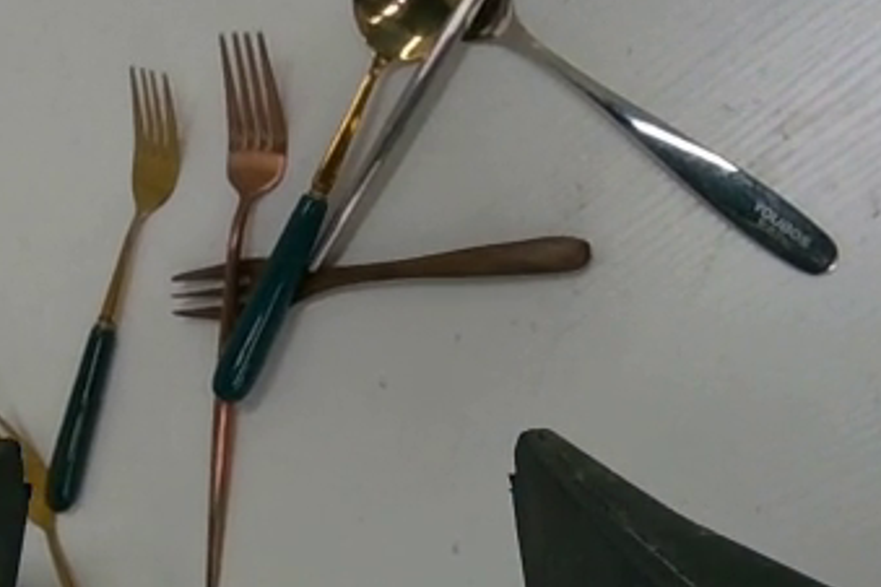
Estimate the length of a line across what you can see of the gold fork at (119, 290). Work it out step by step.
Physical span ≈ 18.3 cm
Edge pixels: (77, 498), (164, 76)
Span in pixels = √((164 − 77)² + (498 − 76)²) = 431 px
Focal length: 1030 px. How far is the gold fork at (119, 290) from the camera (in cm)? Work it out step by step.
Depth = focal length × physical span ÷ span in pixels = 1030 × 18.3 ÷ 431 = 43.7 cm
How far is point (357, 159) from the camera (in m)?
0.377
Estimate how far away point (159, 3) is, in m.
0.428
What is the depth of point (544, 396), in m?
0.339
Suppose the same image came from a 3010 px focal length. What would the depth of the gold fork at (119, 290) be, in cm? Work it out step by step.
Depth = focal length × physical span ÷ span in pixels = 3010 × 18.3 ÷ 431 = 127.8 cm
